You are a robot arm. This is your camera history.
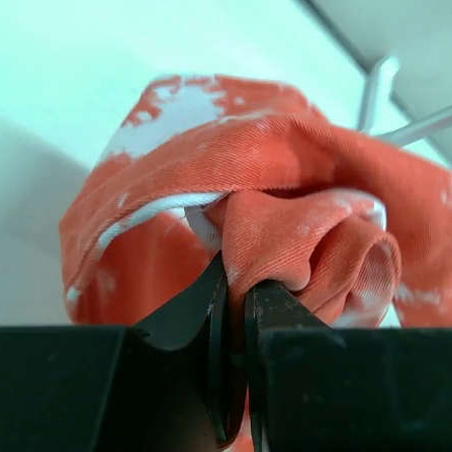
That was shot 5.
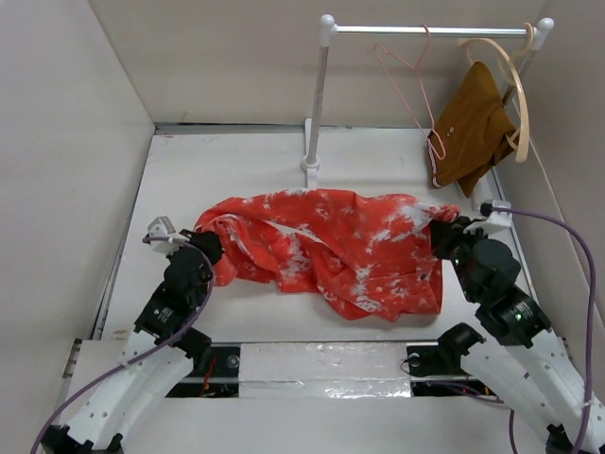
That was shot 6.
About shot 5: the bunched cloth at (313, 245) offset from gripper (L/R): right: 0.9 inches
